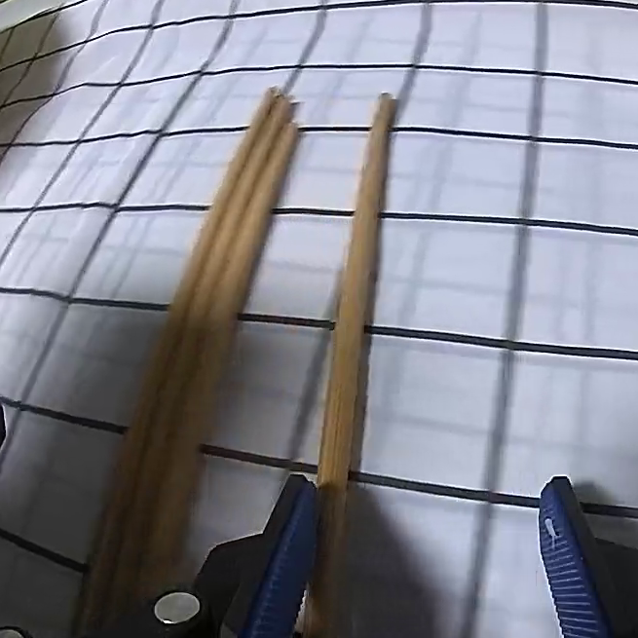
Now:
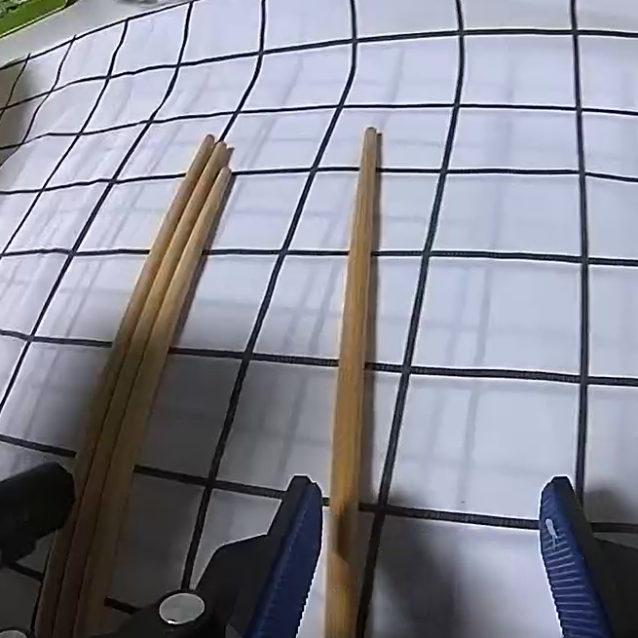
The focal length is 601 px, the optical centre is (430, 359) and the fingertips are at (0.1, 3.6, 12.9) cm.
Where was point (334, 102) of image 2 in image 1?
[406, 62]
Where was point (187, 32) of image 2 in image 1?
out of view
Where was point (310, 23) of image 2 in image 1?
out of view
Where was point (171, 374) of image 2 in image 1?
[238, 341]
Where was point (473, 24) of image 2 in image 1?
out of view
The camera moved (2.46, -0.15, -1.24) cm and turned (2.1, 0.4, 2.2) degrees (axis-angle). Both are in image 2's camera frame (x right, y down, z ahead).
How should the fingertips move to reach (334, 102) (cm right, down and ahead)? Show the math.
Match in image 1: (406, 62)
Lens distortion: too large to triangulate
Depth by eye ≈ 22.9 cm
Right of the camera ≈ -4.0 cm
Down from the camera ≈ -10.5 cm
Offset = (right, down, depth) - fingertips = (-4.0, -10.5, 22.9) - (0.1, 3.6, 12.9) = (-4.1, -14.1, 10.0) cm
If I closed now, would that point be between the fingertips? no
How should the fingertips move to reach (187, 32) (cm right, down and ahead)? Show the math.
Match in image 1: out of view, so can't triangulate
Depth by eye ≈ 25.2 cm
Right of the camera ≈ -12.3 cm
Down from the camera ≈ -16.5 cm
Offset = (right, down, depth) - fingertips = (-12.3, -16.5, 25.2) - (0.1, 3.6, 12.9) = (-12.4, -20.1, 12.3) cm
If I closed now, would that point be between the fingertips? no
